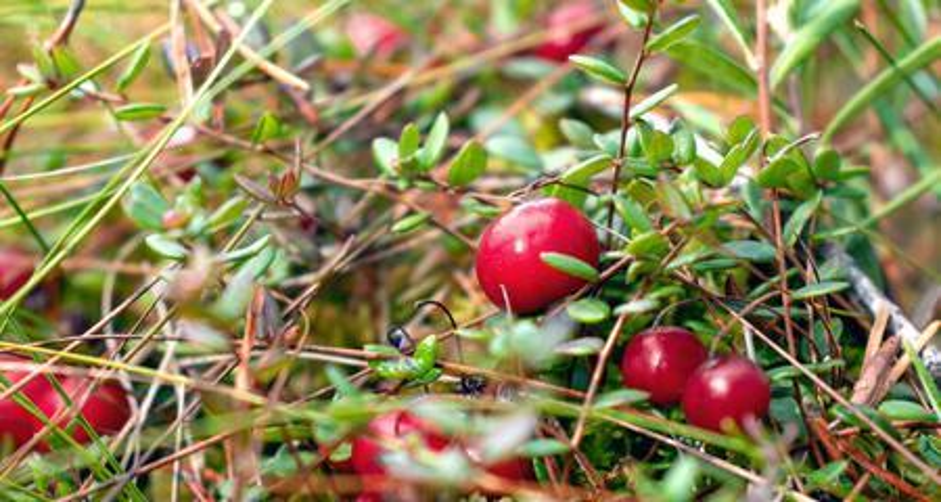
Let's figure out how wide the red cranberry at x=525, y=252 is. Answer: It's about 1.4 cm across.
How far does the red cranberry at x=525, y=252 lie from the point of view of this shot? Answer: Looks like 19.4 cm.
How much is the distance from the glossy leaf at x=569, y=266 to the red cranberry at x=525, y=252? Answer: Roughly 0.7 cm in a straight line.
